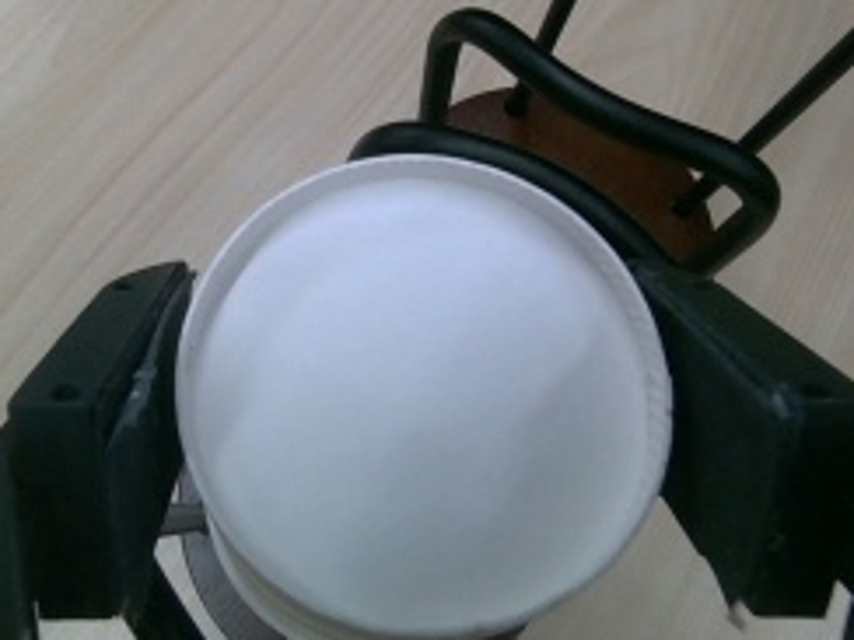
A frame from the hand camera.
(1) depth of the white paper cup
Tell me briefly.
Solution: 7 cm or so.
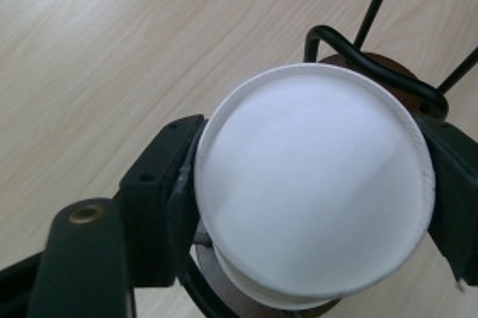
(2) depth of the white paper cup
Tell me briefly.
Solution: 7 cm or so.
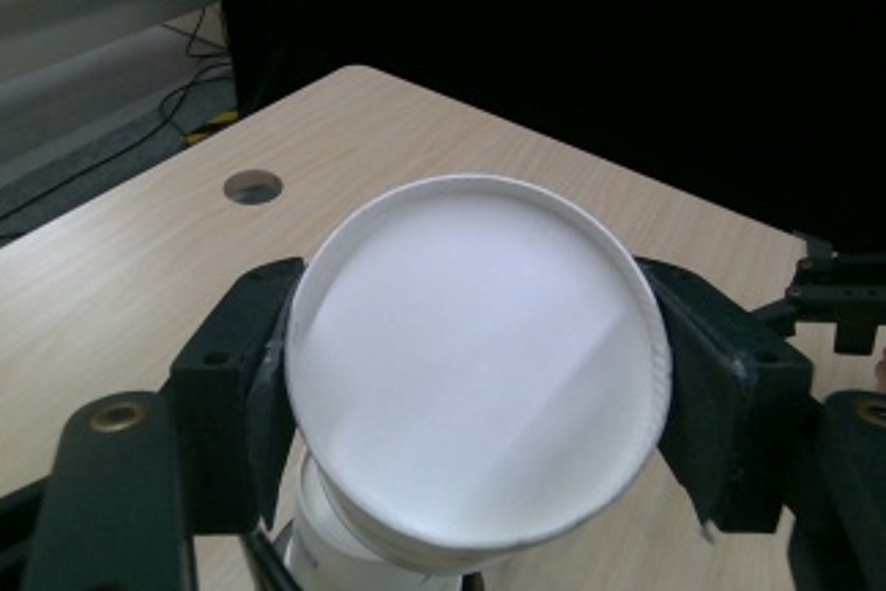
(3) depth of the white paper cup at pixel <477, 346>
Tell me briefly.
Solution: 8 cm or so.
